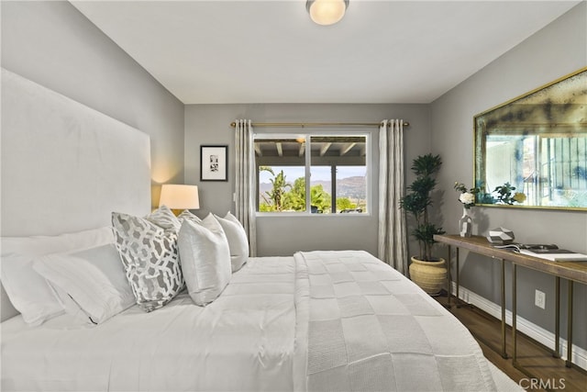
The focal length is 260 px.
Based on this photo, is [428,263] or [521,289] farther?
[428,263]

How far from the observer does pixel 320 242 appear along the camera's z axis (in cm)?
385

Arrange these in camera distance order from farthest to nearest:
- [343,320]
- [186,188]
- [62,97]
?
[186,188] > [62,97] > [343,320]

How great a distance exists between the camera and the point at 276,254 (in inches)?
151

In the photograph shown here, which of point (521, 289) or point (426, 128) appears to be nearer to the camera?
point (521, 289)

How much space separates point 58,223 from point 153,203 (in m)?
1.39

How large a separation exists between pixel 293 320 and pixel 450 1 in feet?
7.67

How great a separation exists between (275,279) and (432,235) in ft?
7.68

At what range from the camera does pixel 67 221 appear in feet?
5.55

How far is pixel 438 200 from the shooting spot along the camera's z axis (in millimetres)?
3654

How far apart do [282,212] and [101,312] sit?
9.22 ft

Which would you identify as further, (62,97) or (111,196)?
(111,196)

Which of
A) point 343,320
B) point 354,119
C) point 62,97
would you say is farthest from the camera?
point 354,119

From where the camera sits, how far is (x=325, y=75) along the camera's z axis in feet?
9.58

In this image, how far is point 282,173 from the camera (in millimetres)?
3992

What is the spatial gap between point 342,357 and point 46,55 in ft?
8.04

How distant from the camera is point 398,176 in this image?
3717mm

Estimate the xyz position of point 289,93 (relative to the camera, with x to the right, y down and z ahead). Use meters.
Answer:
(-0.05, -1.36, 3.43)

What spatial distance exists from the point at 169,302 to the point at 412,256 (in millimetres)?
3365

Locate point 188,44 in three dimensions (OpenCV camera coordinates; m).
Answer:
(-0.94, -1.35, 2.31)

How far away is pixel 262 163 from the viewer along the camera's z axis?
3.99 meters

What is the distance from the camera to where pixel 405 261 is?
3686 mm

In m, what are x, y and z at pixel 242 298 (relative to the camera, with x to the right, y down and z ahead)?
(-0.30, 0.61, 1.53)
